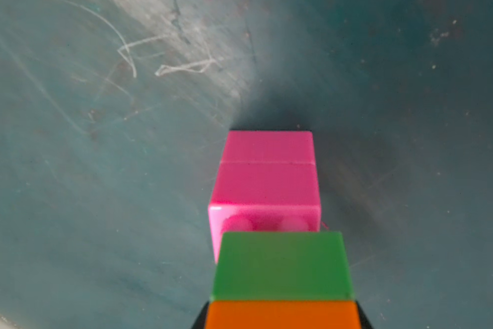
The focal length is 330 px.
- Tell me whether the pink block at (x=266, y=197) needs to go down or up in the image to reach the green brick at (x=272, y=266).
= down
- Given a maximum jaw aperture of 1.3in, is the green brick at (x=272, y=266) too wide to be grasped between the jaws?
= No.
